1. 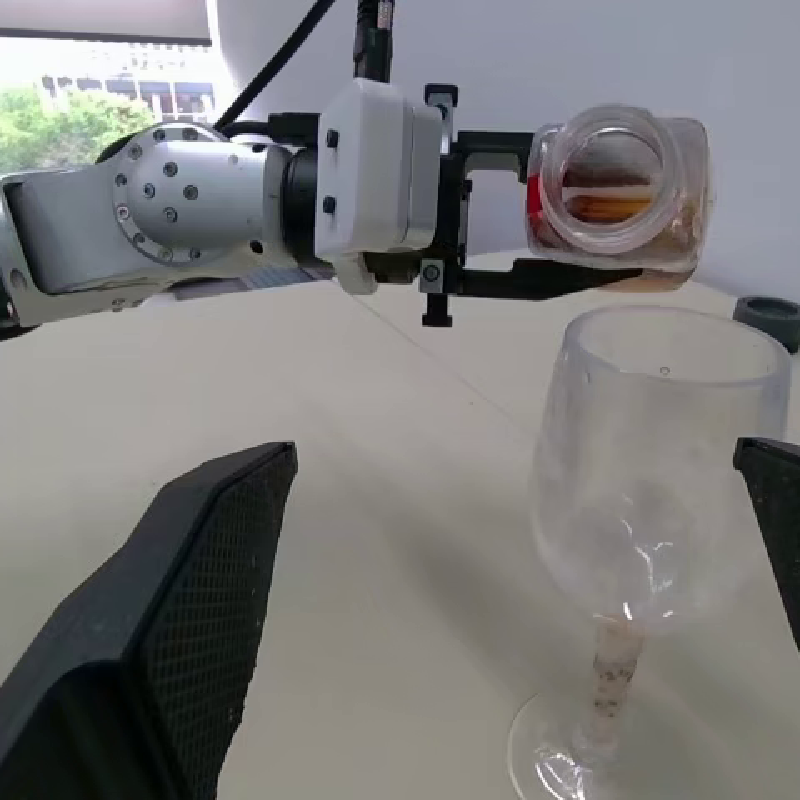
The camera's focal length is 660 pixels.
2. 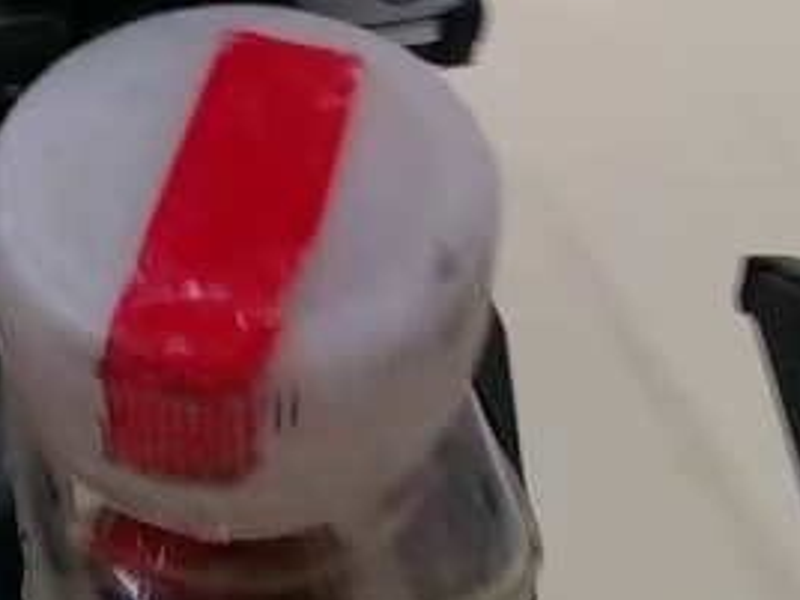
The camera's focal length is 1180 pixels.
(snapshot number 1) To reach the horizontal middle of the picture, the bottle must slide left.
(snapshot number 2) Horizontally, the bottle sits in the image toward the left.
